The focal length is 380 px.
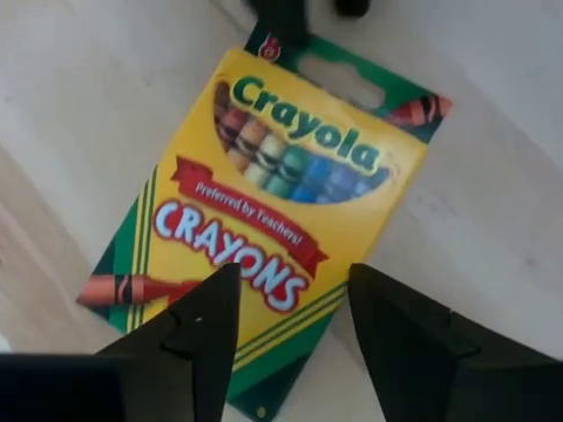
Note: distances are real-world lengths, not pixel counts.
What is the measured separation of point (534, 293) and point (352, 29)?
10.3cm

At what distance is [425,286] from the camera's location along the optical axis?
0.398ft

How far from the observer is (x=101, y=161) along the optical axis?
0.433ft

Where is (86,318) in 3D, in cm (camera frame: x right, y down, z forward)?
(-6.6, 3.6, 12.5)

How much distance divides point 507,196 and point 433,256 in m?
0.030

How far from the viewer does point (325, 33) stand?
133 mm

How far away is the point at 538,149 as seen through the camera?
125mm

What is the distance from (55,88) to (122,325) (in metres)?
0.090

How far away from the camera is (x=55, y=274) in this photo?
12.8 centimetres

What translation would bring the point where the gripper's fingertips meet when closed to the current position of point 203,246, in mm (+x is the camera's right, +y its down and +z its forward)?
(-28, -8, 4)

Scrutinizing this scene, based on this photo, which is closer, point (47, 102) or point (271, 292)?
point (271, 292)

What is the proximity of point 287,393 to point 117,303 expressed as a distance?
2.43 inches

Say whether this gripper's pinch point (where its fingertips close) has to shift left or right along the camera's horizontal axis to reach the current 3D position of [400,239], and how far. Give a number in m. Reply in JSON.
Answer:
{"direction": "right", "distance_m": 0.033}

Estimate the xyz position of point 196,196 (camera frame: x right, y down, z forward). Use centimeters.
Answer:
(-2.6, -0.5, 11.6)

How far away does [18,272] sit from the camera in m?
0.128

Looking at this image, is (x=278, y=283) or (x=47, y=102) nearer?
(x=278, y=283)

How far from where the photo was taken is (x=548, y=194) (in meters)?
0.123

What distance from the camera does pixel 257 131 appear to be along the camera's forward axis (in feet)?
0.389

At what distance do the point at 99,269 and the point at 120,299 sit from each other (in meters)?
0.014

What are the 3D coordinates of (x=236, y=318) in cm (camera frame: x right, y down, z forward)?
(-1.1, 2.6, 9.4)

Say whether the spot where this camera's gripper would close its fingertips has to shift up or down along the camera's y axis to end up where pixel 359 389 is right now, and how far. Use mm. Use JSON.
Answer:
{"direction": "down", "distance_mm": 36}

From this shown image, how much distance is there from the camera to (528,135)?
0.125m

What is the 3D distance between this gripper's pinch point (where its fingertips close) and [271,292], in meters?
0.009

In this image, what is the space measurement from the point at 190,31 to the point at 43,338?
0.120 meters
